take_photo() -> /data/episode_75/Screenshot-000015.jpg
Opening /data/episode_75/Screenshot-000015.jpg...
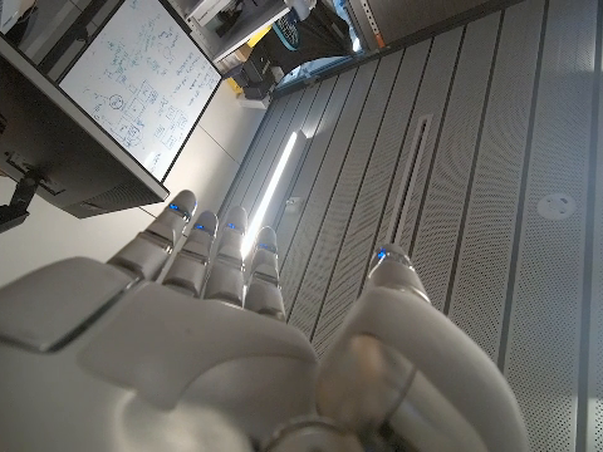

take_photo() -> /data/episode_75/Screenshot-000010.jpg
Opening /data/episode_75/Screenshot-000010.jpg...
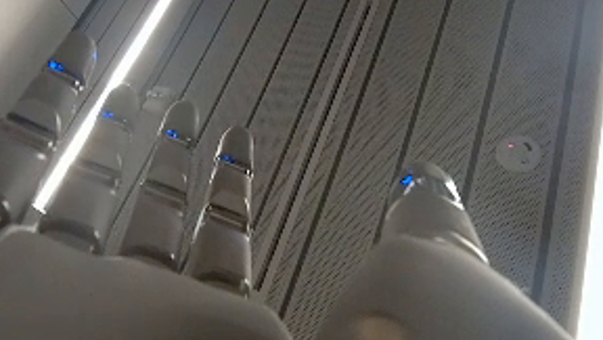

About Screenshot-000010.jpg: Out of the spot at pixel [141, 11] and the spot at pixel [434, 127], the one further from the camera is the spot at pixel [141, 11].
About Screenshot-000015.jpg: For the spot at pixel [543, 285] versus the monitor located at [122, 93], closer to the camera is the spot at pixel [543, 285].
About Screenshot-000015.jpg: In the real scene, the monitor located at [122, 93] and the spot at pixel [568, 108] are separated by 2.43 m, point to point.
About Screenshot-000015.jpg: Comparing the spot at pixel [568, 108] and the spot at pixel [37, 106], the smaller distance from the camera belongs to the spot at pixel [37, 106].
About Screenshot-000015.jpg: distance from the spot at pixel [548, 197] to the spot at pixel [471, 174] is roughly 0.31 m
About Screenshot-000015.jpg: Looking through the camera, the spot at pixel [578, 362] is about 0.97 m away.
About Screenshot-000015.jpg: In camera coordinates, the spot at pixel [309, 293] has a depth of 1.64 m.
